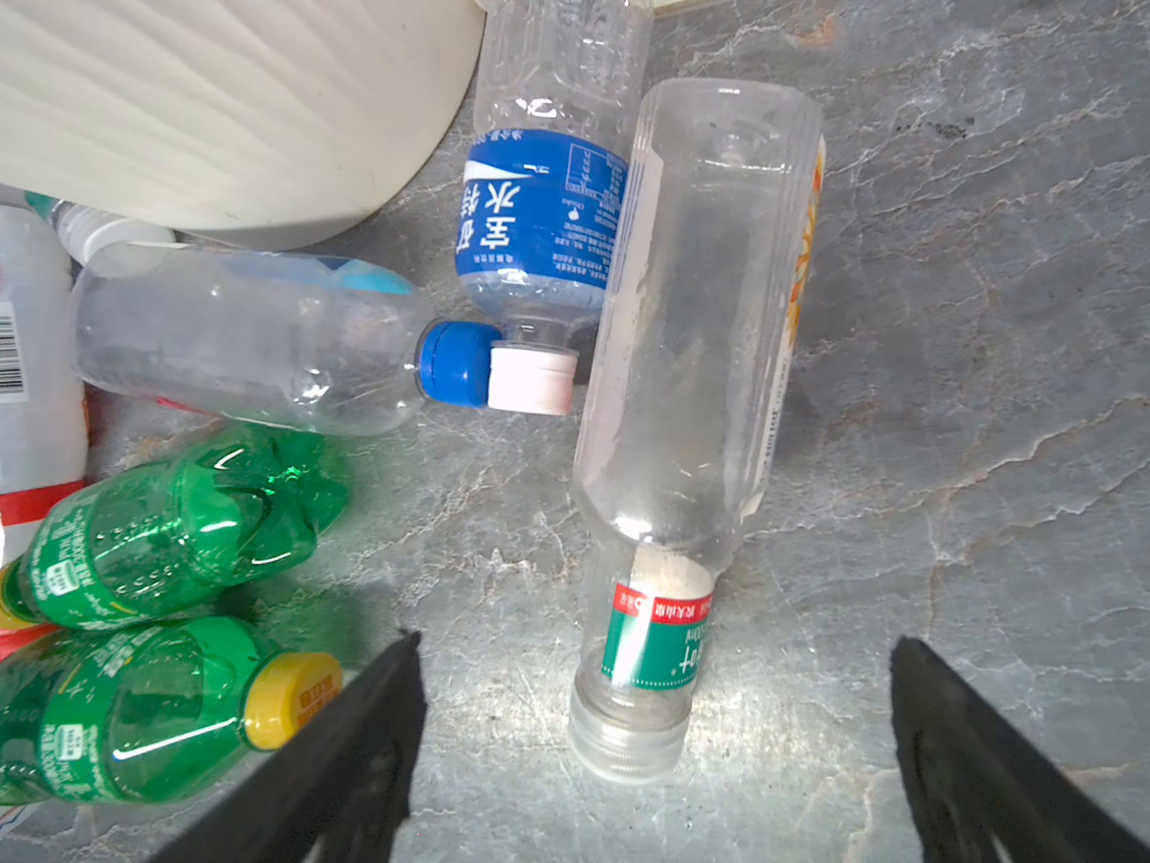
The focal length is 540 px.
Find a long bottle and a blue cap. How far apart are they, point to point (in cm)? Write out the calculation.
Long bottle: pixel (708, 279), depth ≈ 16.1 cm
Blue cap: pixel (455, 346), depth ≈ 19.8 cm
Offset across the image ≈ 9.0 cm
Depth offset = 19.8 − 16.1 = 3.7 cm
Distance = √(offset across the image² + depth offset²) = √(9.0² + 3.7²) = 9.7 cm
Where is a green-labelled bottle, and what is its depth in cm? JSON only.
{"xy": [111, 716], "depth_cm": 19.7}
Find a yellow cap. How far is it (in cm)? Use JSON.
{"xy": [294, 686], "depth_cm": 20.3}
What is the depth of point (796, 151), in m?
0.160
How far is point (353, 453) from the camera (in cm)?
25.5
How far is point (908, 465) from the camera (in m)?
0.199
